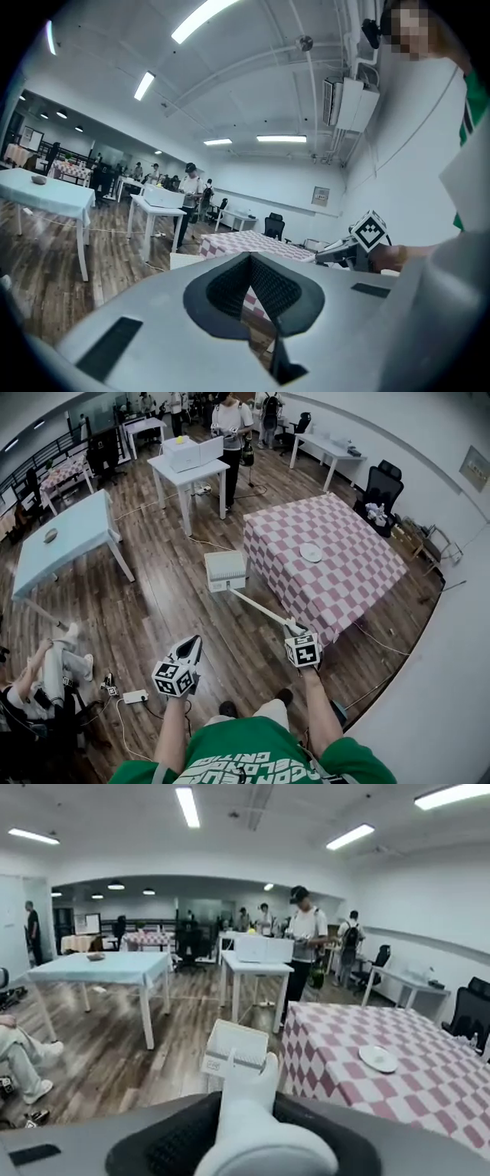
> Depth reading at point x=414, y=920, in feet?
8.8
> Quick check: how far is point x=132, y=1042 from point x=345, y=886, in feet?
17.7
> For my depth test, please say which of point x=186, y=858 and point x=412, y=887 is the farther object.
point x=186, y=858
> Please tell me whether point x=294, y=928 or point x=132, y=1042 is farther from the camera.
point x=294, y=928
